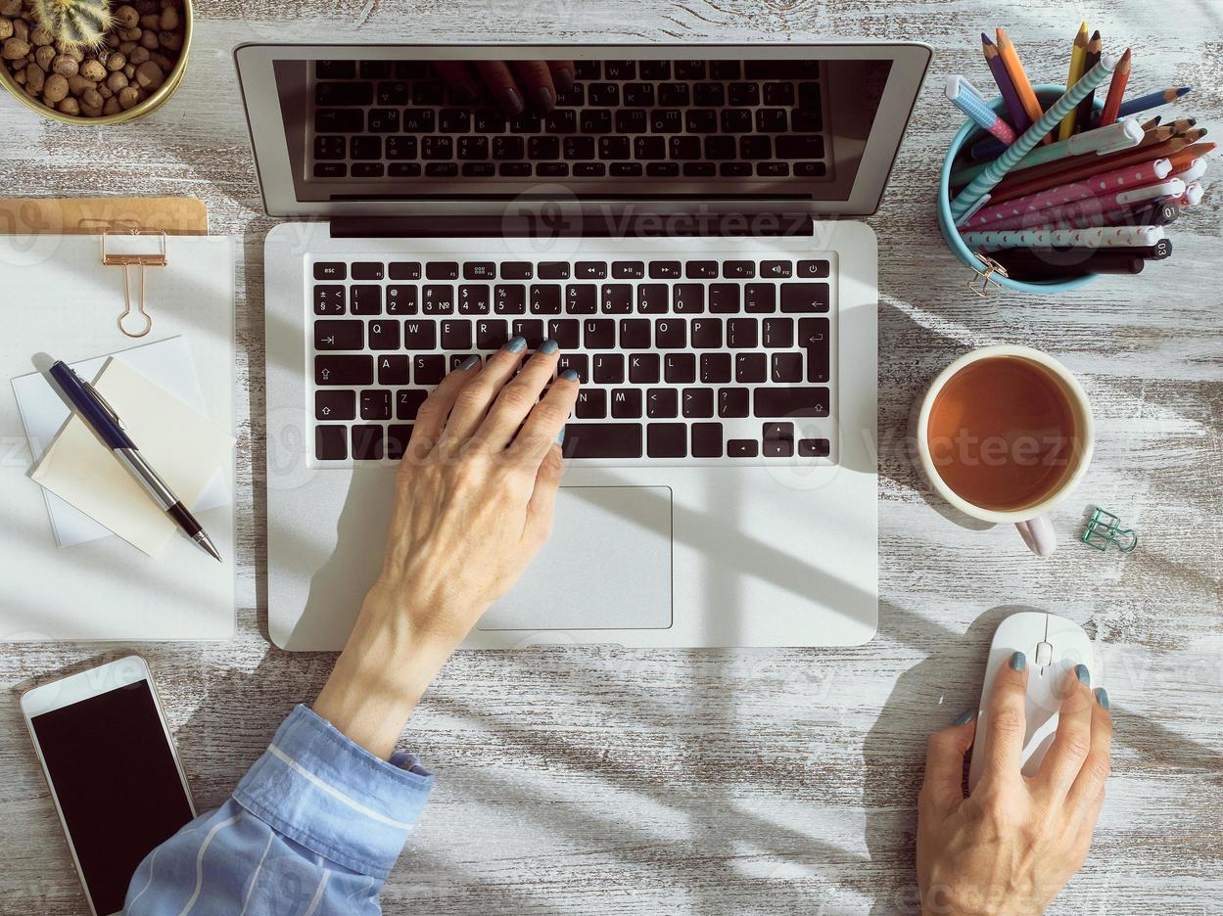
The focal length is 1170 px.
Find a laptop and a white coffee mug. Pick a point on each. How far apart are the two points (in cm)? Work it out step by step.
Laptop: at (632, 302), depth: about 60.8 cm
White coffee mug: at (1079, 460), depth: about 58.1 cm
Gap in the image plane: about 23.5 cm
Depth gap = 60.8 - 58.1 = 2.7 cm
Total distance = sqrt(gap in the image plane^2 + depth gap^2) = sqrt(23.5^2 + 2.7^2) = 23.7 cm
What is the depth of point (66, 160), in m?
0.629
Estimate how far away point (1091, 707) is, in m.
0.622
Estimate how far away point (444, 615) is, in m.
0.602
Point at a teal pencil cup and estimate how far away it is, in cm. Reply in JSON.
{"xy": [951, 228], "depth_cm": 57.9}
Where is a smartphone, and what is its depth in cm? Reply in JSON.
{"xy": [110, 776], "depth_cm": 61.6}
